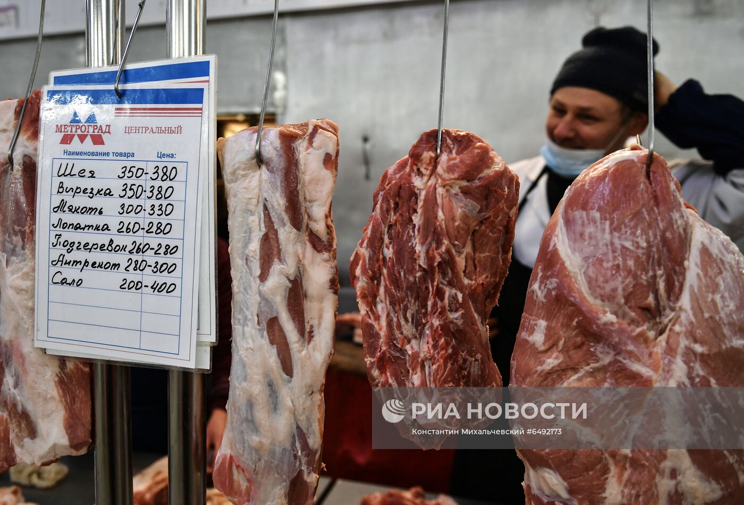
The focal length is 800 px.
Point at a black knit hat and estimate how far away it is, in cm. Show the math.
Position in the image: (611, 65)
Edge pixels: (563, 63), (645, 67)
Apparent size = sqrt((645 - 563)^2 + (67 - 63)^2) = 82 px
Physical size: about 18.0 cm
Distance from the camera = focal length * physical size / apparent size = 800 * 18.0 / 82 = 175.6 cm
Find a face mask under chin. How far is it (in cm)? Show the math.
Position in the image: (573, 157)
Edge pixels: (545, 162), (624, 130)
Apparent size = sqrt((624 - 545)^2 + (162 - 130)^2) = 85 px
Physical size: about 19.3 cm
Distance from the camera = focal length * physical size / apparent size = 800 * 19.3 / 85 = 181.6 cm
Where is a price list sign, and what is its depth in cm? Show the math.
Position in the image: (208, 213)
Edge pixels: (145, 63), (208, 367)
Apparent size = sqrt((208 - 145)^2 + (367 - 63)^2) = 310 px
Physical size: about 32.7 cm
Distance from the camera = focal length * physical size / apparent size = 800 * 32.7 / 310 = 84.4 cm
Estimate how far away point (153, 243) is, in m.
0.854
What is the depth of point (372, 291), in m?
0.885
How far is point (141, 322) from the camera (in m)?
0.865
